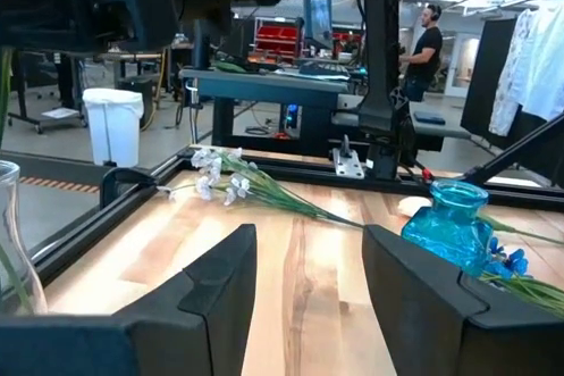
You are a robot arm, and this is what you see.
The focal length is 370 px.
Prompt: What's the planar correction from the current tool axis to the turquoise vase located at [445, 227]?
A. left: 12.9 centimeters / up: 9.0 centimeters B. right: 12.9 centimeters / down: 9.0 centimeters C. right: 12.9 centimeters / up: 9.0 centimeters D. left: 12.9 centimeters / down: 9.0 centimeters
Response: B.

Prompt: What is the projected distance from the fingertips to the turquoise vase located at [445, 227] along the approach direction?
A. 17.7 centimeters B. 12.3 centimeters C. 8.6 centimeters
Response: A.

